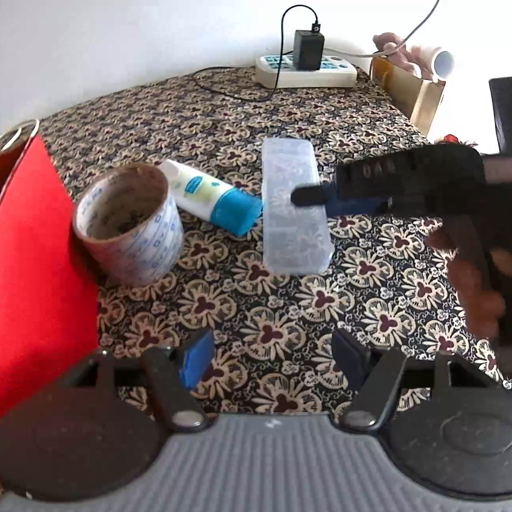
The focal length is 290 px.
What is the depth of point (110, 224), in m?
0.234
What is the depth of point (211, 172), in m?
0.290
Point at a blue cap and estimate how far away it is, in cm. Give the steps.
Pixel: (236, 210)
Endpoints: (226, 230), (246, 193)
Apparent size = sqrt((246 - 226)**2 + (230 - 193)**2) = 42 px
True size ~ 3.5 cm
Distance from the camera = focal length * true size / apparent size = 290 * 3.5 / 42 = 24.2 cm
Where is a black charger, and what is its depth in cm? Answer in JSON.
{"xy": [308, 41], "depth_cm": 33.9}
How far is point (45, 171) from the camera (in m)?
0.138
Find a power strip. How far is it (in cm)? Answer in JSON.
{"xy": [336, 71], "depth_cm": 39.9}
